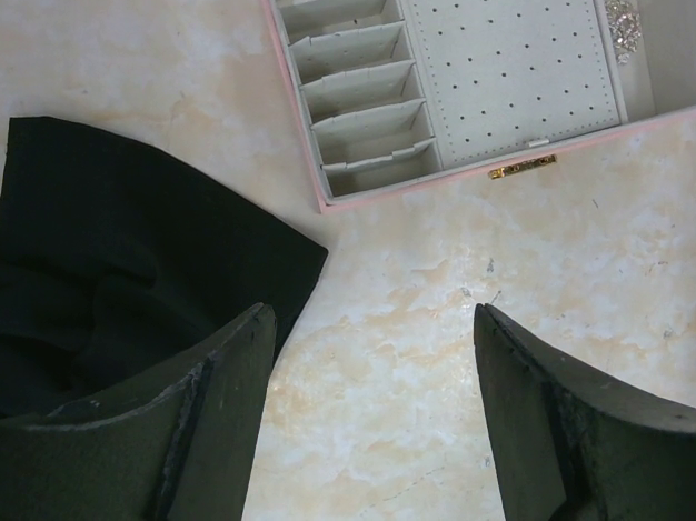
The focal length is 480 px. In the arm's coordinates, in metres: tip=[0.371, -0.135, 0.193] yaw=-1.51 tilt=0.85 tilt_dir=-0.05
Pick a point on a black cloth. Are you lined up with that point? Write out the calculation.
Black cloth: pixel (137, 254)
Going straight down, the gripper lands at: (338, 276)
Offset right in the picture ~ -0.113 m
Offset up in the picture ~ 0.016 m
Picture right, in the arm's axes = (cos(yaw), sin(yaw)) = (cos(-1.51), sin(-1.51)) = (0.061, -0.998)
Picture up, in the arm's axes = (-sin(yaw), cos(yaw)) = (0.998, 0.061)
Move = offset right * picture right + offset up * picture up = -0.113 * (0.061, -0.998) + 0.016 * (0.998, 0.061) = (0.009, 0.114) m
Goal = tip + move = (0.371, -0.135) + (0.009, 0.114) = (0.380, -0.021) m
Distance to move = sqrt(0.009**2 + 0.114**2) = 0.114 m
Lined up (within 0.02 m)? 0.114 >= 0.02, so no
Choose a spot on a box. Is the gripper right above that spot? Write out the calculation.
Box: pixel (454, 81)
Going straight down, the gripper lands at: (338, 276)
Offset right in the picture ~ 0.055 m
Offset up in the picture ~ 0.107 m
Picture right, in the arm's axes = (cos(yaw), sin(yaw)) = (cos(-1.51), sin(-1.51)) = (0.061, -0.998)
Picture up, in the arm's axes = (-sin(yaw), cos(yaw)) = (0.998, 0.061)
Move = offset right * picture right + offset up * picture up = 0.055 * (0.061, -0.998) + 0.107 * (0.998, 0.061) = (0.110, -0.048) m
Goal = tip + move = (0.371, -0.135) + (0.110, -0.048) = (0.481, -0.183) m
Distance to move = sqrt(0.110**2 + (-0.048)**2) = 0.120 m
Lined up (within 0.02 m)? 0.120 >= 0.02, so no
